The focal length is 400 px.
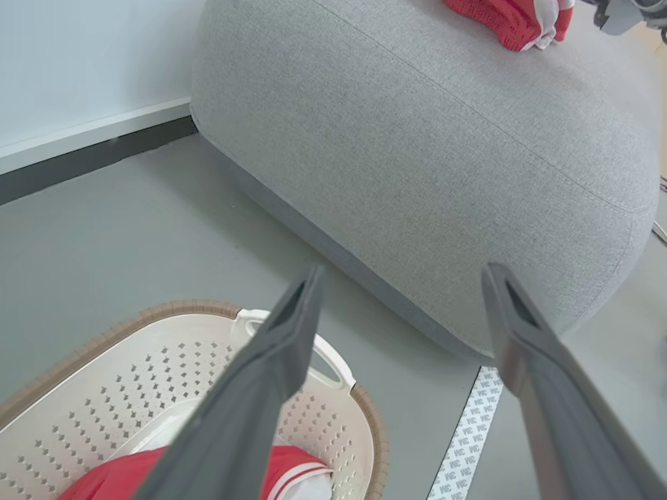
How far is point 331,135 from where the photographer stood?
0.448m

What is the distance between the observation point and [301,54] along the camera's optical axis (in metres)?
0.439

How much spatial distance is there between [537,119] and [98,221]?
0.561m

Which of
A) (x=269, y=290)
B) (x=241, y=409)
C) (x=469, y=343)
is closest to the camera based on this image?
(x=241, y=409)

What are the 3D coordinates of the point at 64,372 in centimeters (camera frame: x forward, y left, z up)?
(30.4, 19.1, -8.8)

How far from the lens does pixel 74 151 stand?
0.588 m

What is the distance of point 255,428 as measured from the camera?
73 mm

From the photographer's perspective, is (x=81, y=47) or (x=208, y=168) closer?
(x=81, y=47)

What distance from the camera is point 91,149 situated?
60.6 centimetres

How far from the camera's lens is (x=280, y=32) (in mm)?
447

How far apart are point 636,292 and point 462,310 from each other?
64.5 cm

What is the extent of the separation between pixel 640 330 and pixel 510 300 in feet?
2.864

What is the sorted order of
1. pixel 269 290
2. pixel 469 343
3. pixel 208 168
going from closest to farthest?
pixel 469 343
pixel 269 290
pixel 208 168

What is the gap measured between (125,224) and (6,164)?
5.59 inches

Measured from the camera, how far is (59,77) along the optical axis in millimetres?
522

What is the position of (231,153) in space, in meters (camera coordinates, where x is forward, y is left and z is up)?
(0.560, 0.133, 0.129)

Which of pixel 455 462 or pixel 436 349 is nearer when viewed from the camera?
pixel 455 462

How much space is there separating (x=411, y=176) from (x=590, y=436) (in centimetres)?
37.3

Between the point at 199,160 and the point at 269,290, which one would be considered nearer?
the point at 269,290

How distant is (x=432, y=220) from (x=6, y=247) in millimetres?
498

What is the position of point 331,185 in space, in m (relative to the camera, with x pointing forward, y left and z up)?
(0.478, 0.000, 0.077)

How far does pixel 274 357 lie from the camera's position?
8.5 centimetres

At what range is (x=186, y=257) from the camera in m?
0.575
